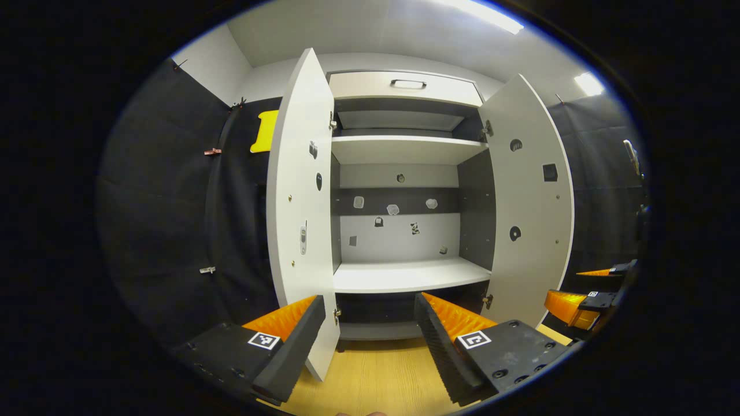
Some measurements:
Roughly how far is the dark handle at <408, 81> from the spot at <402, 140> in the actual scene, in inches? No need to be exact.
around 10 inches
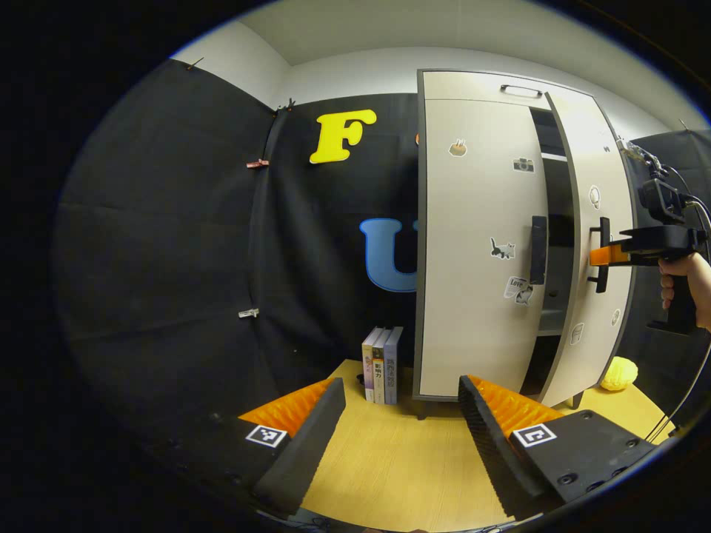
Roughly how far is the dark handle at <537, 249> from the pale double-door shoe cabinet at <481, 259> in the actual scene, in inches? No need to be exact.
around 5 inches
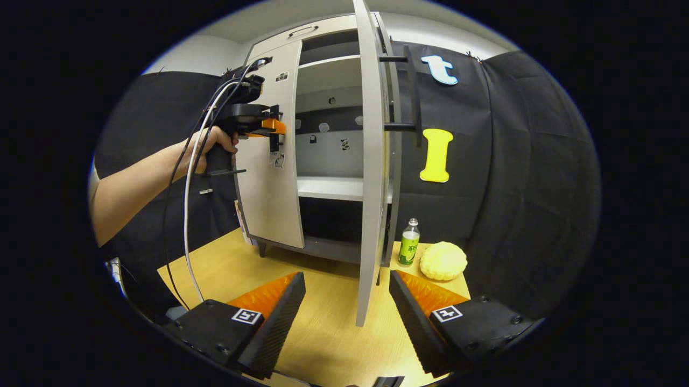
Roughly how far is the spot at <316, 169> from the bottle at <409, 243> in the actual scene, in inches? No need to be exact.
around 20 inches
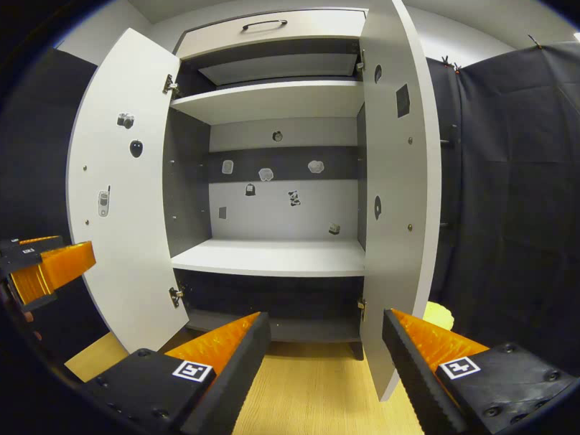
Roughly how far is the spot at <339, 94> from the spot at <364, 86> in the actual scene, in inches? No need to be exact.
around 4 inches
